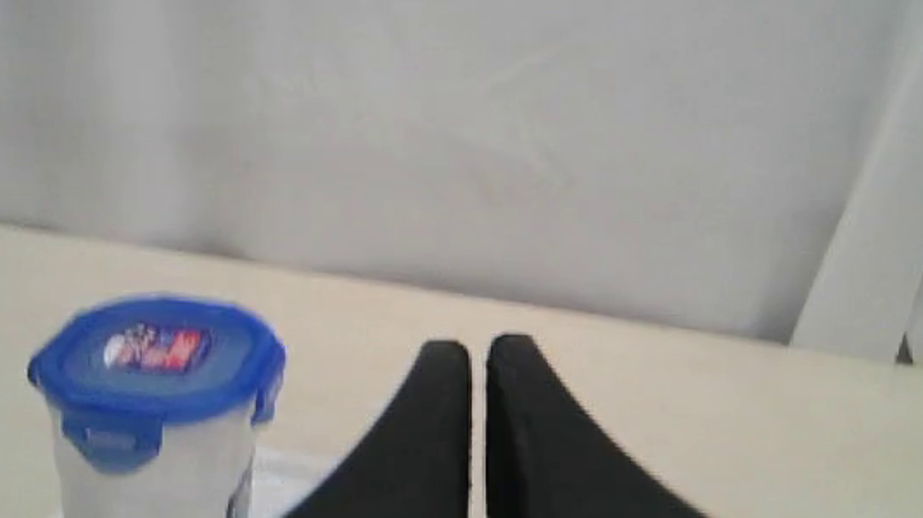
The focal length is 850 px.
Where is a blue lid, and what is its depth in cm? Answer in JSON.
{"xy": [140, 365], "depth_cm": 31.7}
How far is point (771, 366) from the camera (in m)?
0.738
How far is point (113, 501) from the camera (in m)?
0.314
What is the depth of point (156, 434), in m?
0.297
